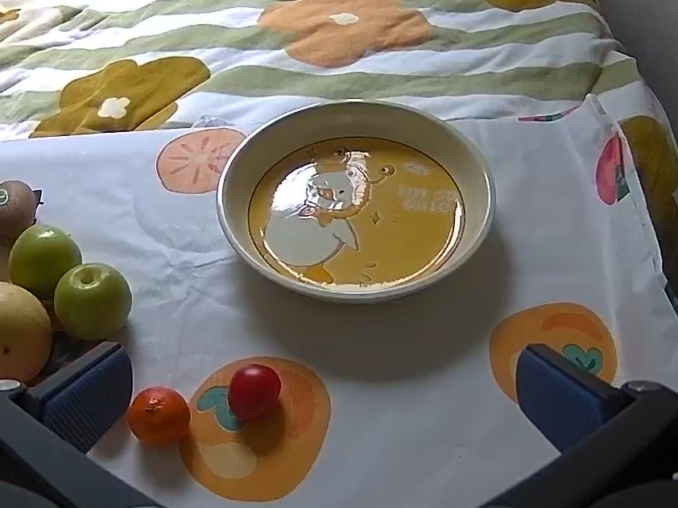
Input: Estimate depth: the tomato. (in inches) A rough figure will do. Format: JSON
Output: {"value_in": 13}
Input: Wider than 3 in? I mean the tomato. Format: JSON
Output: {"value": false}
